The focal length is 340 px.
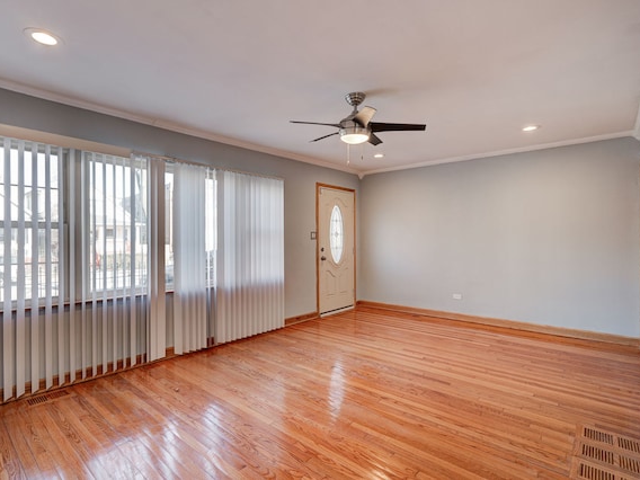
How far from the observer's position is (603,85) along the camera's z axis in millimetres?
2957

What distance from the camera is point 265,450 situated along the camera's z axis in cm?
220

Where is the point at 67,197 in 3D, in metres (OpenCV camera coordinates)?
(-2.36, -0.39, 3.11)

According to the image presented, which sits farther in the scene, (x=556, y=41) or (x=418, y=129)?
(x=418, y=129)

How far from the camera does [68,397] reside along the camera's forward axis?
2.90 metres

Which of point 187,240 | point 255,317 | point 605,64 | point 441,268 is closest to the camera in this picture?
point 605,64

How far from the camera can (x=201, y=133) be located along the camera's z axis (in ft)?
13.8

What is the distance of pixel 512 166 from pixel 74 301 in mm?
5845

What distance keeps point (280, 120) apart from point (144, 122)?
4.90 feet

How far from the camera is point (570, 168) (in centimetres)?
470

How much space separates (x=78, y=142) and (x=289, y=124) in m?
2.11

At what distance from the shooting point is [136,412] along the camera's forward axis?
2.66m

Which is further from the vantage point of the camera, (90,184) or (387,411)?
(90,184)

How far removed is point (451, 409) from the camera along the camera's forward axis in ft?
8.95

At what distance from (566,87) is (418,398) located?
299 centimetres

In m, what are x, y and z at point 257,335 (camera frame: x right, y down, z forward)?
(-0.89, 1.36, 4.80)

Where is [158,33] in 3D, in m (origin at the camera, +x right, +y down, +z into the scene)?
(-1.04, -1.33, 2.16)

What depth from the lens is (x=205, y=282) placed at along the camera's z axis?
4.16 metres

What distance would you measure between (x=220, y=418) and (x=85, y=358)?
1.64 m

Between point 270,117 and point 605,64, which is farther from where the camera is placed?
point 270,117

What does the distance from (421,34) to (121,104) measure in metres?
2.85

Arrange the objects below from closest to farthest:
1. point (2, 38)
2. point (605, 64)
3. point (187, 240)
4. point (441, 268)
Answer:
point (2, 38), point (605, 64), point (187, 240), point (441, 268)

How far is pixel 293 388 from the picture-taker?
10.2ft
